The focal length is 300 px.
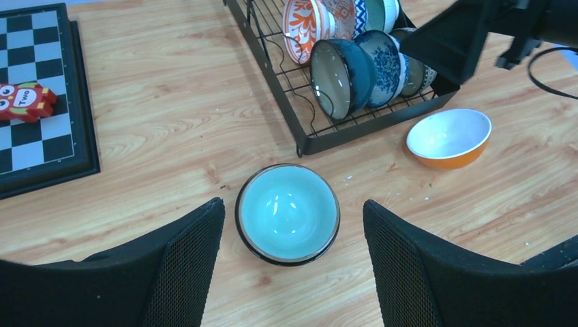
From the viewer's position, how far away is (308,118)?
1.637 ft

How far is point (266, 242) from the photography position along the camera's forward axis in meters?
0.36

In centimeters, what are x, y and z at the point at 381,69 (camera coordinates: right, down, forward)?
(12.9, -14.4, 43.6)

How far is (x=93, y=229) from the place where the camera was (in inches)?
15.37

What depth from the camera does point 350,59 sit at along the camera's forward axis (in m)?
0.39

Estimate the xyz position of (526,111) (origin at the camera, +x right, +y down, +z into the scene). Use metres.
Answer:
(0.446, -0.106, 0.557)

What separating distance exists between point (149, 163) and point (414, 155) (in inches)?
15.89

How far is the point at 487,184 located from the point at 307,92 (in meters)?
0.34

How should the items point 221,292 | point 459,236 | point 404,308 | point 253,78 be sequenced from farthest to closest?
point 253,78
point 459,236
point 221,292
point 404,308

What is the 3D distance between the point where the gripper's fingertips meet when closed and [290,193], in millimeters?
244

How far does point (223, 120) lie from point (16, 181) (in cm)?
28.2

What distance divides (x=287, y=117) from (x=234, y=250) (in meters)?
0.21

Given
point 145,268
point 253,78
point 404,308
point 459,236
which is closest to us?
point 145,268

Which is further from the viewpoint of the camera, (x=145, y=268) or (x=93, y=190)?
(x=93, y=190)

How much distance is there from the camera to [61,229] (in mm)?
387

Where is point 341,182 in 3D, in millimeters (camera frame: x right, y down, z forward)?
(73, 25, 458)

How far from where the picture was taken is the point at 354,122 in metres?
0.50

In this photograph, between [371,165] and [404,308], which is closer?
[404,308]

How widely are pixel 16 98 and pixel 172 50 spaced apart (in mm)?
237

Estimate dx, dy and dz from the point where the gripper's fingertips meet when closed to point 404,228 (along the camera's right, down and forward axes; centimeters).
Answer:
(3.9, 0.3, -4.8)

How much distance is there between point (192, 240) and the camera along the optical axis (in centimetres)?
10.4

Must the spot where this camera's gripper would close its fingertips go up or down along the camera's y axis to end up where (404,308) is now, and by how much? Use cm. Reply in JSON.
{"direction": "down", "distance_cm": 2.7}

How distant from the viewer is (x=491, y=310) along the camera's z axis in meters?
0.06

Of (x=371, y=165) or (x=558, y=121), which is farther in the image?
(x=558, y=121)

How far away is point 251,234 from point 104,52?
0.43 metres

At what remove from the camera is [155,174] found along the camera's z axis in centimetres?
43.1

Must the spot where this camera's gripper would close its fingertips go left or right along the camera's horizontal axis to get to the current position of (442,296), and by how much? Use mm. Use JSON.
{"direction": "right", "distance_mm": 36}
